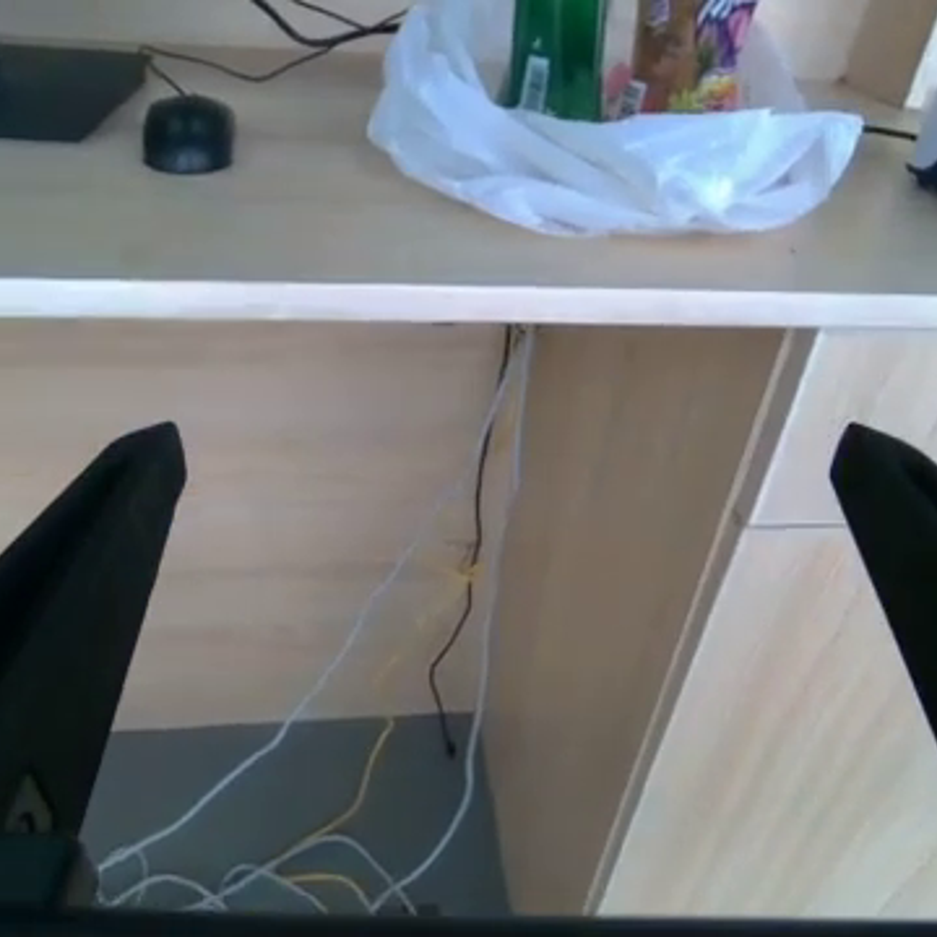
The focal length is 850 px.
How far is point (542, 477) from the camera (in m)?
0.88
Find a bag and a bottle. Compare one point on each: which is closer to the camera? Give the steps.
Bag: pixel (651, 173), depth ≈ 35.6 cm
Bottle: pixel (553, 87), depth ≈ 49.9 cm
Compare the depths: 35.6 < 49.9
Closer to the camera: bag
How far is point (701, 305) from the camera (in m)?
0.39
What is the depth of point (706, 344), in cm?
52.2
